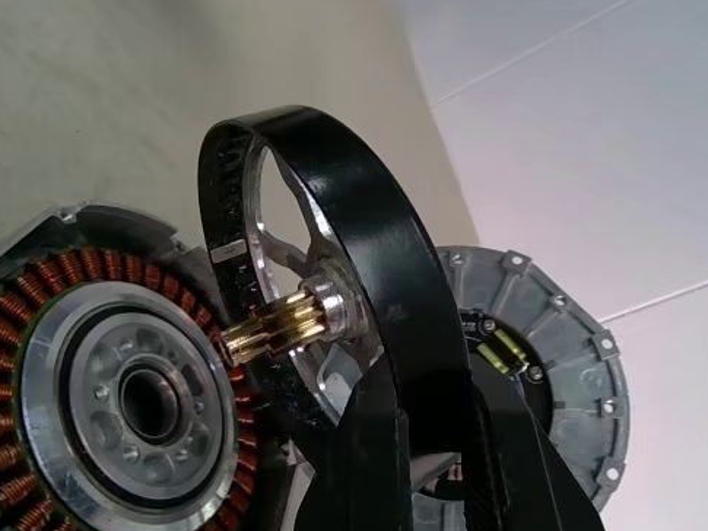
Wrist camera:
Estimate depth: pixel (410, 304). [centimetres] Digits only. 8.2
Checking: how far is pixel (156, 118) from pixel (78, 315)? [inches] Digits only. 4.9
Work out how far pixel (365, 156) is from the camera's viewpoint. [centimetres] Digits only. 9.2
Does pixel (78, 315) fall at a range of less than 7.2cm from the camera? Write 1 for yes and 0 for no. 0
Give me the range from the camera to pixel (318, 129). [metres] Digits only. 0.095
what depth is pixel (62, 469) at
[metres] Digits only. 0.118
